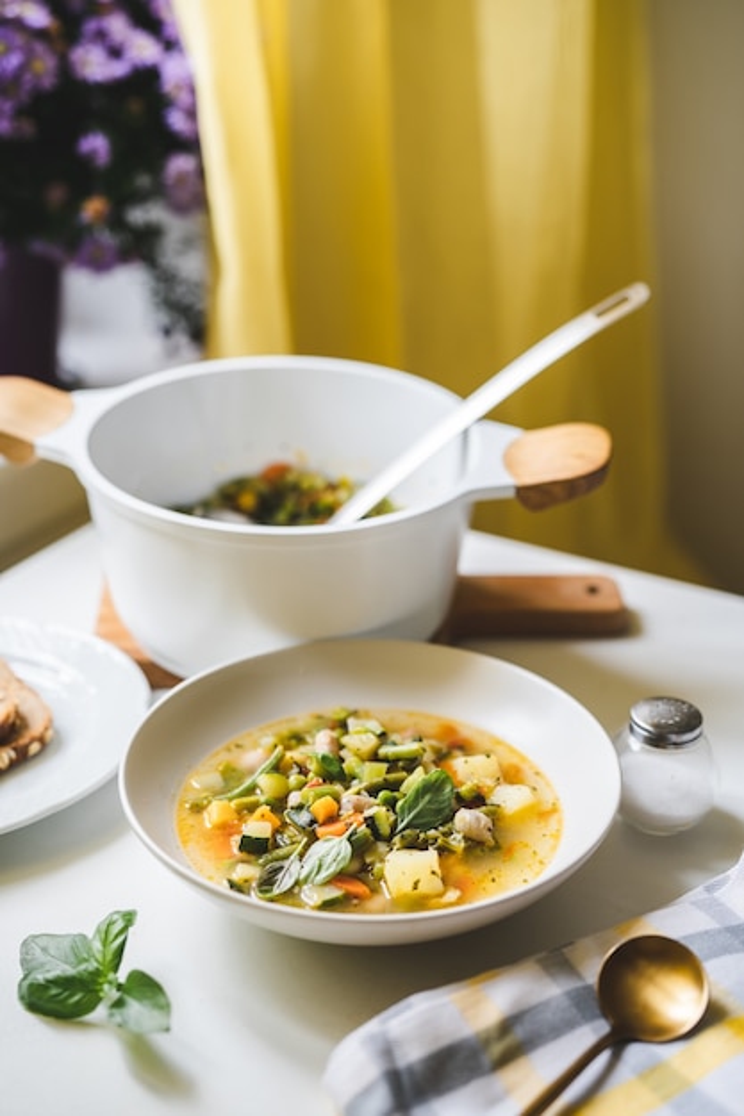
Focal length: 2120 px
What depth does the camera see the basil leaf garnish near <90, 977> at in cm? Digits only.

90

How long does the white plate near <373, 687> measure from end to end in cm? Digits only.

24

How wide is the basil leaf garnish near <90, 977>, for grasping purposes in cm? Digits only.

7

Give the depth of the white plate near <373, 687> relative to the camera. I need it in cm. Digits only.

108

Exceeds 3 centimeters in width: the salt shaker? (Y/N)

Y

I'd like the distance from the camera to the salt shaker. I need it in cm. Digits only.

100

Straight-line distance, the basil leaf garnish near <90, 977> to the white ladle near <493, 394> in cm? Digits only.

37

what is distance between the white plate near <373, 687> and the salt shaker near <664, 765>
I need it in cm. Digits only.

16

